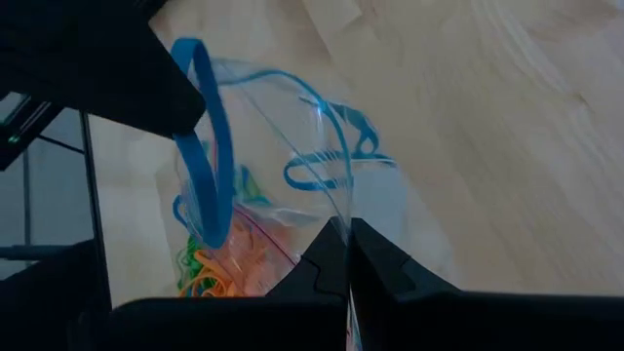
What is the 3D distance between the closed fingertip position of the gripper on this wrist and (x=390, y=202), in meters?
0.141

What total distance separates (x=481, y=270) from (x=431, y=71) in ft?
0.487

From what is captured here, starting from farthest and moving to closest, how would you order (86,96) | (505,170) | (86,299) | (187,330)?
(86,299) → (505,170) → (86,96) → (187,330)

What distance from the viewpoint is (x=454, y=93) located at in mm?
233

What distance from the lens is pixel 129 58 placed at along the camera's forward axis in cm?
7.7

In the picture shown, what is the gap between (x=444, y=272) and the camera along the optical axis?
0.217 meters

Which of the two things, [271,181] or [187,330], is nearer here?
[187,330]

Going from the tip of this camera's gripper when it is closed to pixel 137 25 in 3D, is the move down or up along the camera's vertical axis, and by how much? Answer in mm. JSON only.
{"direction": "up", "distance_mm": 56}

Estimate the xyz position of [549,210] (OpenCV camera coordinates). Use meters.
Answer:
(0.145, 0.021, 0.194)

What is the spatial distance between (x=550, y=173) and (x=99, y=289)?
0.485 m

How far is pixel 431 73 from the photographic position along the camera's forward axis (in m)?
0.243

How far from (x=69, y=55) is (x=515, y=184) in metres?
0.232

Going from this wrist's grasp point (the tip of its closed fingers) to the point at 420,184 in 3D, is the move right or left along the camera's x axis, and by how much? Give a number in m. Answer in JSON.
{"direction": "right", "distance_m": 0.068}

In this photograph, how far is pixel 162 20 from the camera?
431 mm

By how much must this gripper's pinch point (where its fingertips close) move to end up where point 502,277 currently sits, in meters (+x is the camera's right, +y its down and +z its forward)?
(0.109, 0.045, 0.091)

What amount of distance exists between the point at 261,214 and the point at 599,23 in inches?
10.85

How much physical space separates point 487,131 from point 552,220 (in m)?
0.069

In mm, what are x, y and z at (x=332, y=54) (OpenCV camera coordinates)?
(17, -112, 290)

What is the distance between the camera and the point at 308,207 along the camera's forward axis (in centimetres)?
27.5

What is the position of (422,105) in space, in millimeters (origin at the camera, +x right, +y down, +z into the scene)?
(83, -55, 243)

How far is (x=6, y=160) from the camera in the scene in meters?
0.584

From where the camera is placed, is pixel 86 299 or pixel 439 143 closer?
pixel 439 143

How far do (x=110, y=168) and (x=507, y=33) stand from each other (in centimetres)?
47.5

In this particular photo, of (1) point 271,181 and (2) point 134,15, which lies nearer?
(2) point 134,15

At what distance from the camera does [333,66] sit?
0.943 ft

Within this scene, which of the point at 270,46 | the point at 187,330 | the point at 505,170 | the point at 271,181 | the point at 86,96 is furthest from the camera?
the point at 270,46

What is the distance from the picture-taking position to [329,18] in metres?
0.299
